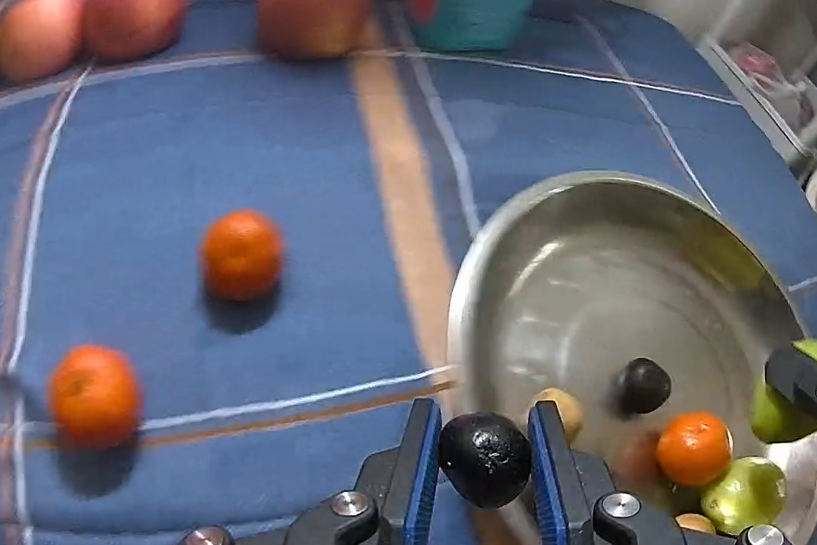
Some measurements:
<question>Someone faces the lens and wants the dark fruit at (640,385). Starting from the mango, which way should they reach, their right or left?</question>
<answer>right</answer>
<question>Suppose a depth-based mist overlay is applied to the picture. Which of the black fruit at (486,460) or the tangerine at (693,448) would be hidden less by the mist?</question>
<answer>the black fruit</answer>
<question>With +z pointing forward from the camera, does the black fruit at (486,460) have the lesser z coordinate compared with the dark fruit at (640,385)?</question>
<answer>yes</answer>
<question>Which one, the mango or the dark fruit at (640,385), is not the leftmost of the two?</question>
<answer>the mango</answer>
